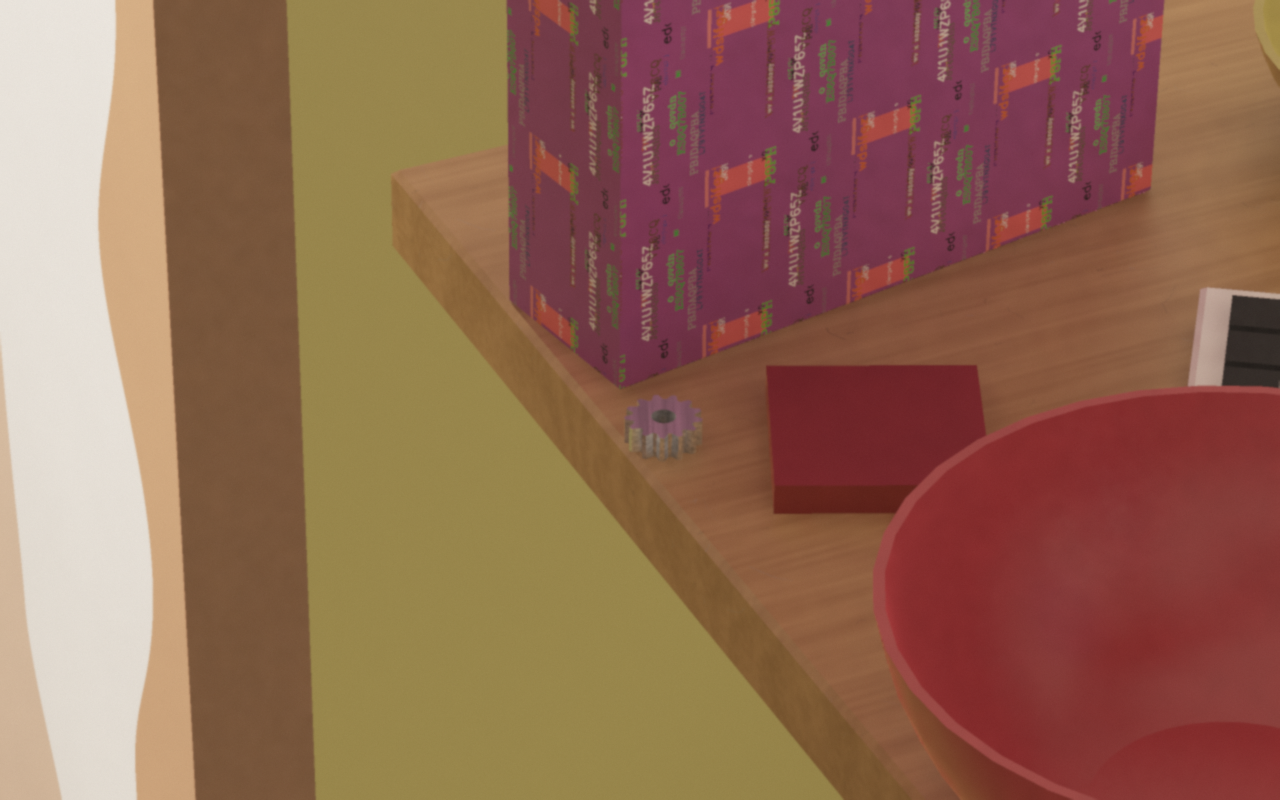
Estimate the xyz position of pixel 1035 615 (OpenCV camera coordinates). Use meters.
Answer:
(0.103, 0.056, 1.316)

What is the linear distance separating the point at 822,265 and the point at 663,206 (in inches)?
2.73

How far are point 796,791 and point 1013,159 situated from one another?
1.002 metres

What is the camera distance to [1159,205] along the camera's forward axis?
1.539m

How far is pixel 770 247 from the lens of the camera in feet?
4.790

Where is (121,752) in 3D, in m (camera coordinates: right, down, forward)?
(-0.084, 0.057, 0.823)

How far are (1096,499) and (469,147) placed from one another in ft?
5.486

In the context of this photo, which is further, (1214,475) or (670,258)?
(670,258)

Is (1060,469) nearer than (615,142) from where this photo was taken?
Yes

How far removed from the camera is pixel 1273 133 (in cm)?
157.5

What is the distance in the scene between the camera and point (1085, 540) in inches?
52.18

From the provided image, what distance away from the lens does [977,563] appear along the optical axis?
1306 millimetres

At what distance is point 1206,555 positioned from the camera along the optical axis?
4.373 feet

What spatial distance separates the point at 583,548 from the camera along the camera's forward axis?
263.8cm

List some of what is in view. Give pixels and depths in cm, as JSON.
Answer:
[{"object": "tile", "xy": [865, 432], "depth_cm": 141.8}]

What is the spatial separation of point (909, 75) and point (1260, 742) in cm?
25.0

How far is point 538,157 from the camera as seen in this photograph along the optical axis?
1448mm

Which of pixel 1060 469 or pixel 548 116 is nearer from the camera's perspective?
pixel 1060 469
